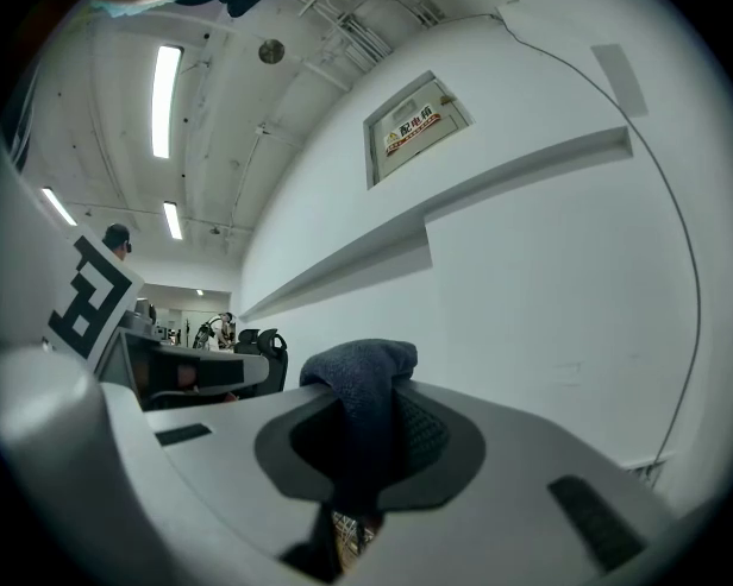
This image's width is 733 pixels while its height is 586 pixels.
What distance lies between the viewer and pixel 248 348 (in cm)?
190.4

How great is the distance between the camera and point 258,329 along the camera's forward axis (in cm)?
215.8

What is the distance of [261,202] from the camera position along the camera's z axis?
7.805 ft

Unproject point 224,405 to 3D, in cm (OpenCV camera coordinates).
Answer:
(-5.6, 4.4, 5.4)

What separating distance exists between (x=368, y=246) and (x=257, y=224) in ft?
9.220

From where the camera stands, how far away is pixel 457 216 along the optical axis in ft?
1.521

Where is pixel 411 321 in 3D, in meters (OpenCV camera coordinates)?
(0.176, 0.114, 0.692)

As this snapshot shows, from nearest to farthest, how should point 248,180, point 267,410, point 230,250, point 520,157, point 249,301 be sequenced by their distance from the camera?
point 267,410, point 520,157, point 248,180, point 249,301, point 230,250

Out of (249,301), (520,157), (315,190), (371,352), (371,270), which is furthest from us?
(249,301)

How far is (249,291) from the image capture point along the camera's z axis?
103.10 inches

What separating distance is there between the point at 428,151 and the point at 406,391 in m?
0.679

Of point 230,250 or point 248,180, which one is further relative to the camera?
point 230,250

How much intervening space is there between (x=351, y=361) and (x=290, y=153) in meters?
2.434

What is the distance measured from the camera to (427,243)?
2.146 ft

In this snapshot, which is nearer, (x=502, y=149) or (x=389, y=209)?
(x=502, y=149)

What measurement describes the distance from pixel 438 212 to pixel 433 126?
39.4cm

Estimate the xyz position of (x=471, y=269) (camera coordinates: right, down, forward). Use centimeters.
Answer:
(28.1, -6.3, 43.3)

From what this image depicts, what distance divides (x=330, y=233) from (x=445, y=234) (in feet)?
1.895

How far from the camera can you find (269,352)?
99.2 centimetres

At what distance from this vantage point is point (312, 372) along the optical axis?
9.4 cm

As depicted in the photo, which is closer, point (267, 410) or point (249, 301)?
point (267, 410)

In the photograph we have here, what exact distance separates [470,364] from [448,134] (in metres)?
0.755

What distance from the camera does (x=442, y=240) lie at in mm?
499
